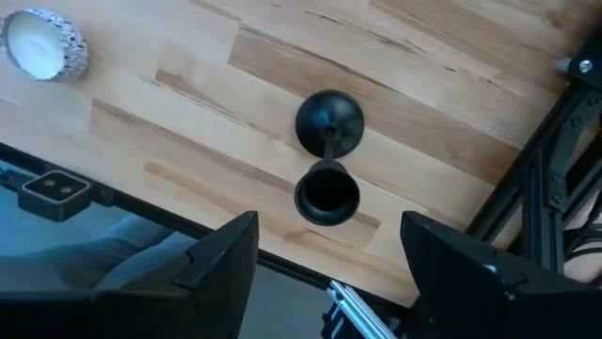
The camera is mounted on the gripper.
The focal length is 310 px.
Q1. Of the spot at pixel column 62, row 88 and the spot at pixel column 347, row 207, which sits deeper in the scene?
A1. the spot at pixel column 62, row 88

Q2. Camera-to-spot at pixel column 155, row 112 range?
A2. about 31.8 centimeters

Q3. Checking: how far is the spot at pixel column 523, row 117 from the spot at pixel column 317, row 265?
A3. about 27.1 centimeters

Q4. Depth estimate for the spot at pixel column 360, row 69, please.
A4. about 29.1 centimeters

Q5. What's the camera depth reading for the spot at pixel column 317, row 265?
A5. about 37.0 centimeters

Q6. Compute the depth of the spot at pixel column 523, row 117 in camera coordinates.
A6. about 29.7 centimeters

Q7. Give me the direct distance from the spot at pixel column 62, row 88 to the spot at pixel column 155, row 112.
A7. about 10.0 centimeters

